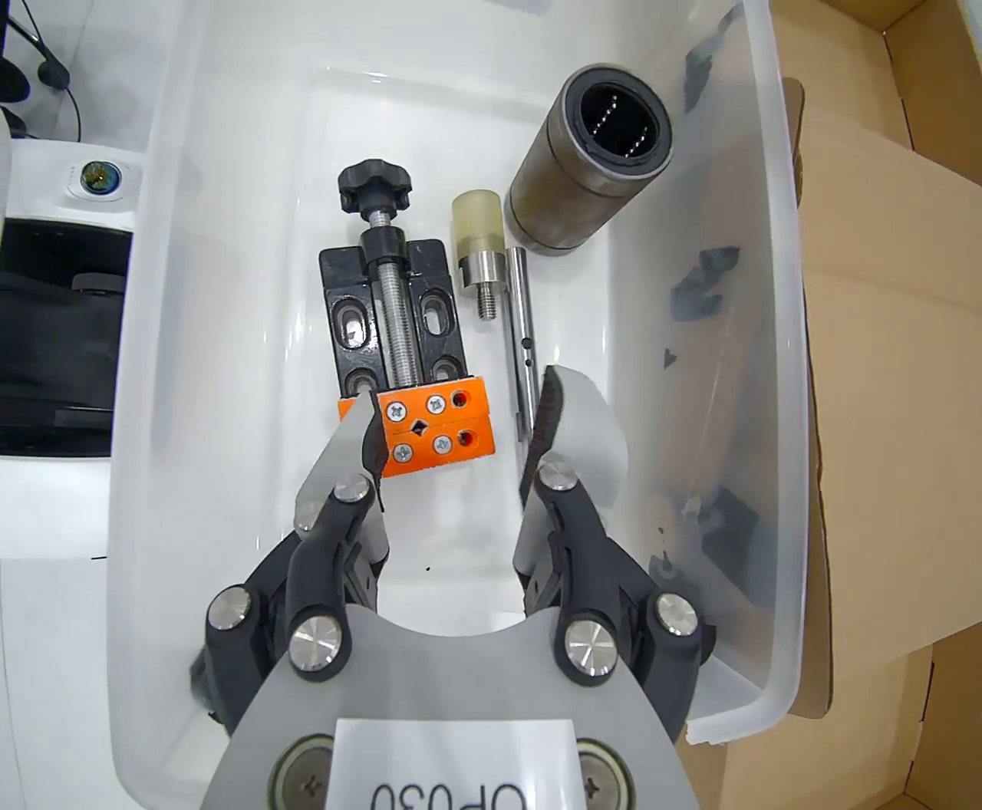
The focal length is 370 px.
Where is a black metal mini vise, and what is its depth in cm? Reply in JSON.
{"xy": [399, 323], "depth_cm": 15.6}
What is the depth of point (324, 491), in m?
0.09
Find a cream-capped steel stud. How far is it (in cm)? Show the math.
Pixel: (479, 246)
Edges: (473, 190), (487, 319)
Size in the image = √((487 − 473)² + (319 − 190)²) = 130 px
True size ≈ 6.3 cm
Distance = focal length × true size ÷ size in the image = 370 × 6.3 ÷ 130 = 17.9 cm
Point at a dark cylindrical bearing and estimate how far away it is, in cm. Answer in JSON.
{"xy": [591, 162], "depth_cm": 13.3}
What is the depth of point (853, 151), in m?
0.18
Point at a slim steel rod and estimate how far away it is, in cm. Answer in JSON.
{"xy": [522, 330], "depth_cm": 19.1}
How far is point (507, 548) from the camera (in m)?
0.19
